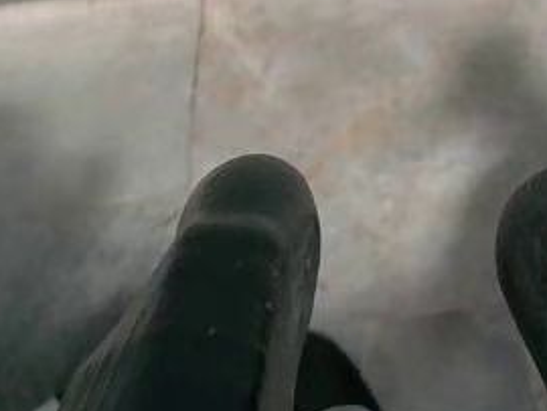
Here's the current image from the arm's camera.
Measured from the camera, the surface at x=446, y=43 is 64.8 cm away.
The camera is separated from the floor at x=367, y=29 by 65.5 cm.
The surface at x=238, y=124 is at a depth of 66.5 cm.
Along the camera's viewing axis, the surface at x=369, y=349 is 64.9 cm out.
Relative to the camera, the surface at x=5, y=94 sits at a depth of 68.5 cm.
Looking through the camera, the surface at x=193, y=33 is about 67.0 cm away.
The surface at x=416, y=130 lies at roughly 64.9 cm from the camera.
